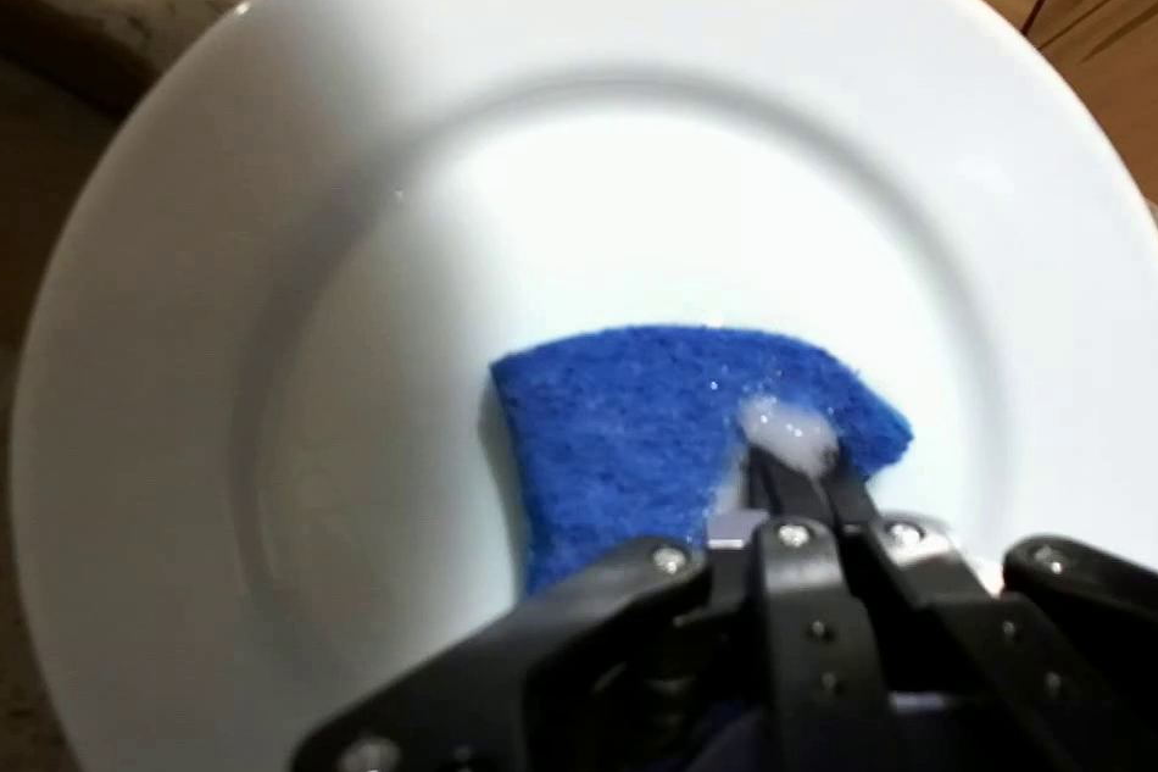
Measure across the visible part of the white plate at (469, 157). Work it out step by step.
True size ~ 21.0 cm
Opposite edges: (14, 475), (1121, 167)
Apparent size = sqrt((1121 - 14)**2 + (475 - 167)**2) = 1149 px
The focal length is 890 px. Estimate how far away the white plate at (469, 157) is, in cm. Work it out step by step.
Distance from the camera = focal length * true size / apparent size = 890 * 21.0 / 1149 = 16.3 cm
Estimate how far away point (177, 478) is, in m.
0.156
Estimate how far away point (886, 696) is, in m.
0.088
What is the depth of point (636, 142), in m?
0.174
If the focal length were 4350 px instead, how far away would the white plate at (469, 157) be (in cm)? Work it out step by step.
Distance from the camera = focal length * true size / apparent size = 4350 * 21.0 / 1149 = 79.5 cm
